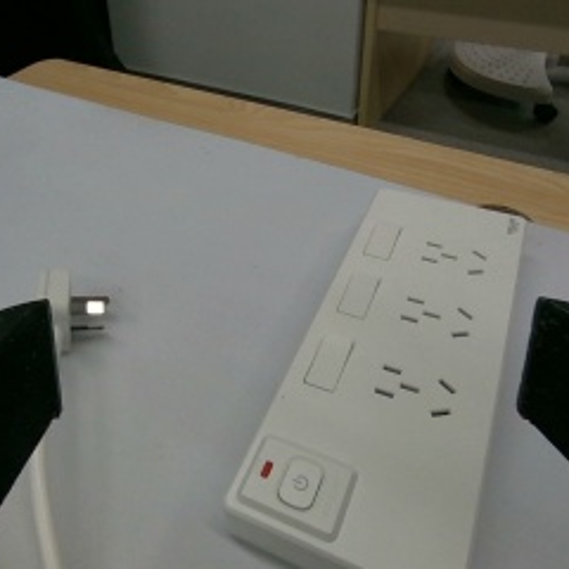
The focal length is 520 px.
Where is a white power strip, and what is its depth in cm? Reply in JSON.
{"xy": [354, 491], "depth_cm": 18.8}
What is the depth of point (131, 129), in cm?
44.5
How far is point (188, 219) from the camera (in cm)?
35.0
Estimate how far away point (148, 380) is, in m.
0.259
